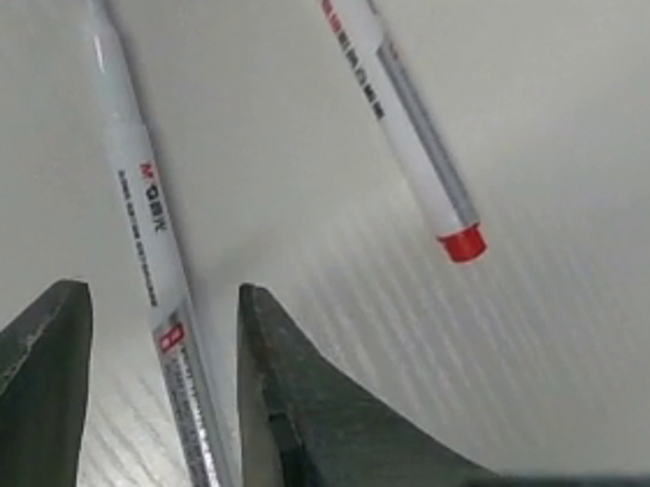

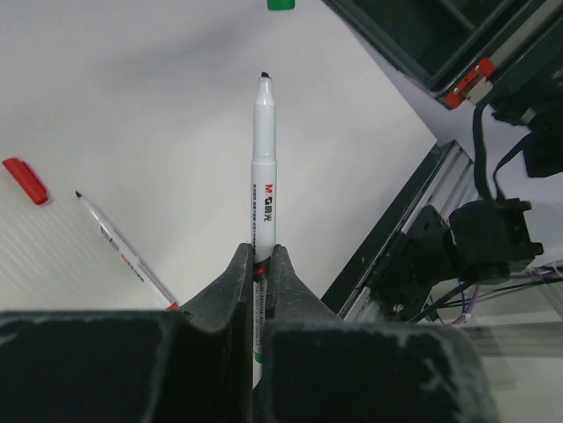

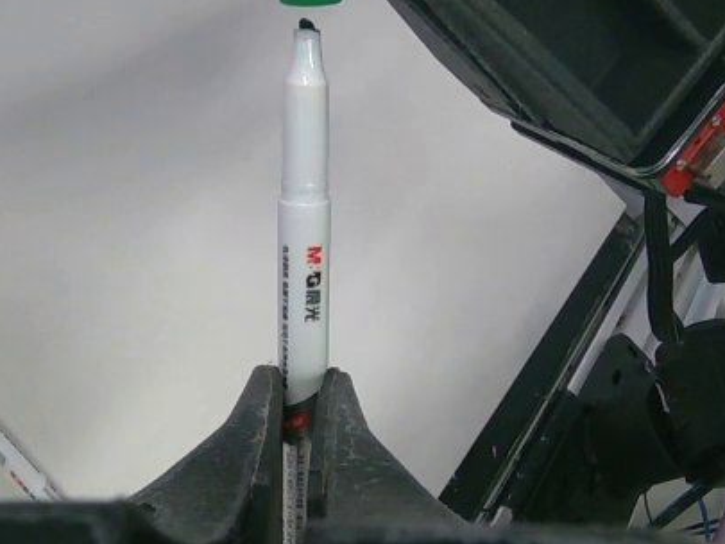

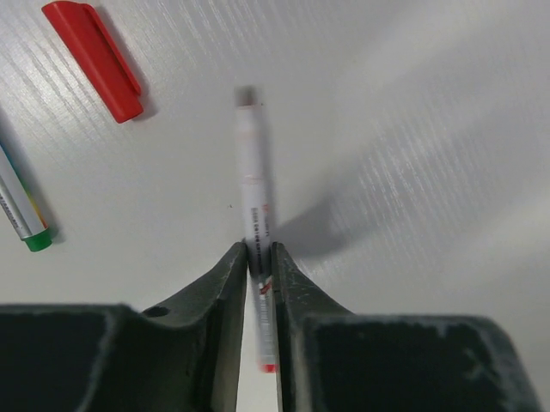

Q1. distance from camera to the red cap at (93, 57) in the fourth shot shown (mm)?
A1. approximately 113 millimeters

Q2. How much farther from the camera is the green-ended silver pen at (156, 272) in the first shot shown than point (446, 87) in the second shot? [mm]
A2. 65 millimeters

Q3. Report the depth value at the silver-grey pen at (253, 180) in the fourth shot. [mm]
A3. approximately 135 millimeters

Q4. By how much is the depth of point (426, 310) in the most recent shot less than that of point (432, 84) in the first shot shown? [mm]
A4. 53 millimeters

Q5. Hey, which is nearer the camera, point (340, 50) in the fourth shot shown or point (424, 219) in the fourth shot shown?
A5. point (340, 50) in the fourth shot shown

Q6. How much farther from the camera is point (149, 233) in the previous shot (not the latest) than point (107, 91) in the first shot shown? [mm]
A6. 203 millimeters

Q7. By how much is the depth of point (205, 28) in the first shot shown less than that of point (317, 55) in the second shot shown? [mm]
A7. 332 millimeters

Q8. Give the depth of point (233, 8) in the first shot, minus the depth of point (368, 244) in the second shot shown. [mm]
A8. -253 millimeters

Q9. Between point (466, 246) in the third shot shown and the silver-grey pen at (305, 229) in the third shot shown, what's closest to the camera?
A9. the silver-grey pen at (305, 229) in the third shot shown

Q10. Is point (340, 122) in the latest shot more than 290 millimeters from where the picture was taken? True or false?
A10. false

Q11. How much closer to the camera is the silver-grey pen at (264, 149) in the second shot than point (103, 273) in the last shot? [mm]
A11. 35 millimeters

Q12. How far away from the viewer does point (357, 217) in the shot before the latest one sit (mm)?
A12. approximately 480 millimeters

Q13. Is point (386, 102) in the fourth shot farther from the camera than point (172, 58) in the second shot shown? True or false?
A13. false

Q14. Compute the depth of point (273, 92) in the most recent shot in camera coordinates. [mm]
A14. approximately 124 millimeters

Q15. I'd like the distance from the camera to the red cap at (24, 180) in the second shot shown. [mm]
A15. approximately 274 millimeters

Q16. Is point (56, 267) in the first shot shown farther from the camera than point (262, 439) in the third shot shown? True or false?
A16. true

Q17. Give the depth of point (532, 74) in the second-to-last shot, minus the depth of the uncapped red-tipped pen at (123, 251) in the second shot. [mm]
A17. -170 millimeters

